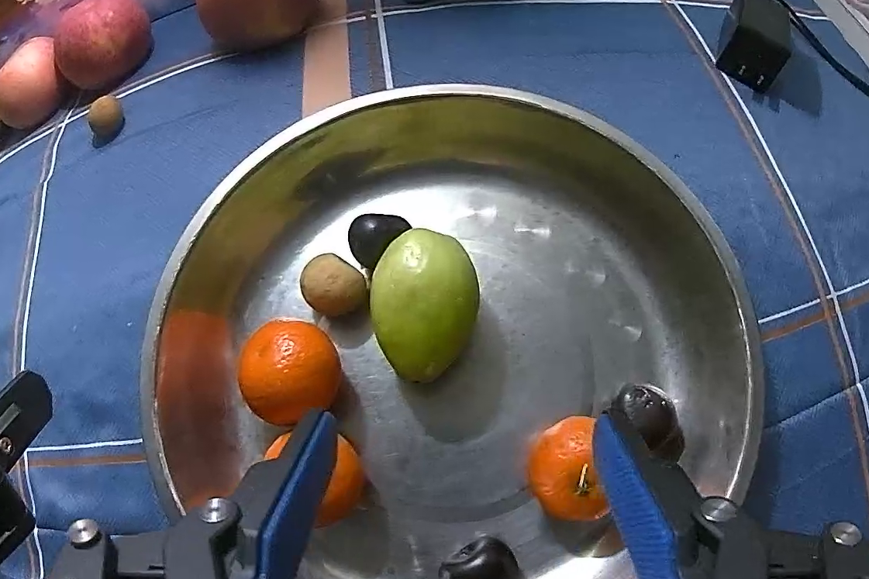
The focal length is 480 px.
Which is the shorter object by length in real life, the bigger green fruit located at column 422, row 291 or the small brown fruit located at column 332, row 287?
Answer:
small brown fruit
The small brown fruit located at column 332, row 287 is the destination. Which way should the metal bowl located at column 612, row 280 be pushed: left or right?
Answer:
left
In relation to the bigger green fruit located at column 422, row 291, is the metal bowl located at column 612, row 280 right or left in the image?
Answer:
right
